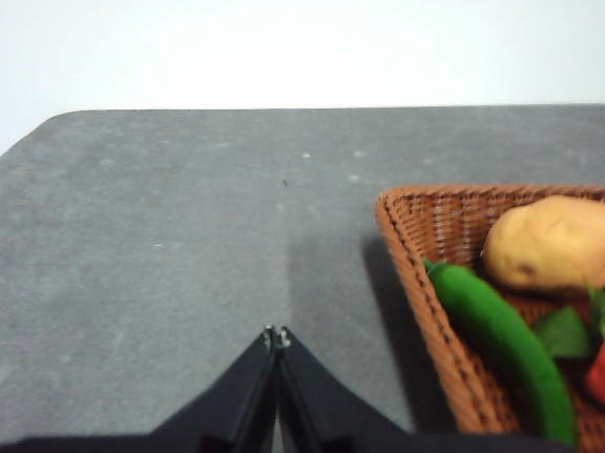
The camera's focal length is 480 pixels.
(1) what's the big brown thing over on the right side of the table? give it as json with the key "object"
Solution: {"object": "wicker basket"}
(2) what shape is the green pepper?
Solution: long and slightly curved
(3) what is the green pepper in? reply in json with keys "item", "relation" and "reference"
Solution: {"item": "green pepper", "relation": "in", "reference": "basket"}
(4) What's the image-vertical offset of the green pepper at (x=504, y=346) from the gripper's line in the wrist camera?
Solution: 6.7 centimetres down
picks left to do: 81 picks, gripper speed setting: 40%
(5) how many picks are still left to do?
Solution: 81 picks
